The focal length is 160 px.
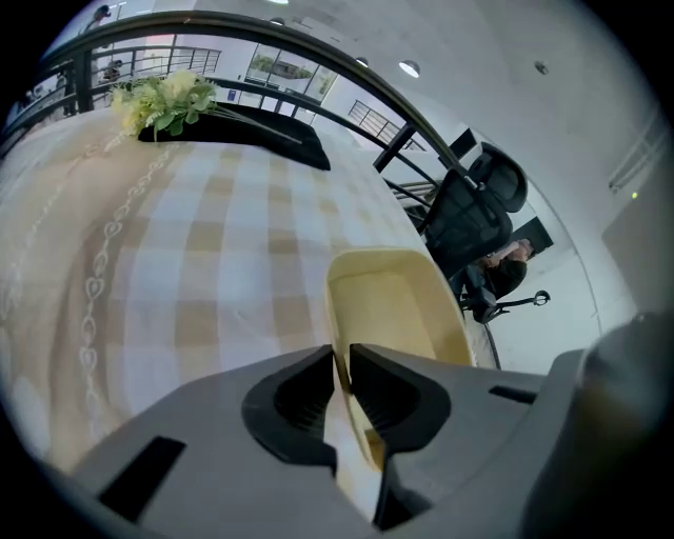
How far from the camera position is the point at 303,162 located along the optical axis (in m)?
0.25

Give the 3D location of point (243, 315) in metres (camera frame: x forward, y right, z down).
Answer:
(0.110, -0.072, 0.035)

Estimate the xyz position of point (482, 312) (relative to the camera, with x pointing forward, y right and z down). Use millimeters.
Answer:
(1368, 1592, 471)

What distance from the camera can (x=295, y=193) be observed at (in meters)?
0.20

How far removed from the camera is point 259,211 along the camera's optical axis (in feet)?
0.53

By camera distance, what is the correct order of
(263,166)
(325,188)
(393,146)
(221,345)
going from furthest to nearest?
(393,146)
(325,188)
(263,166)
(221,345)

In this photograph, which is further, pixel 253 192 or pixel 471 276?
pixel 471 276

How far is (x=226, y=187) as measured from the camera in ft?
0.50

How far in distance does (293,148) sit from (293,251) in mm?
219

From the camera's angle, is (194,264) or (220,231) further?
(220,231)

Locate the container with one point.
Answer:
[395, 306]

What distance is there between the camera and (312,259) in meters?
0.17

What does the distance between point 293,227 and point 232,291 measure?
0.10 meters

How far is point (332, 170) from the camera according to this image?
295mm

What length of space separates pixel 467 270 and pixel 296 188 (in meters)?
2.05

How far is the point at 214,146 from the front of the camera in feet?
0.55

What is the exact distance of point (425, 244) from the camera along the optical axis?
0.78 m

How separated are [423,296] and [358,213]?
6.62 inches
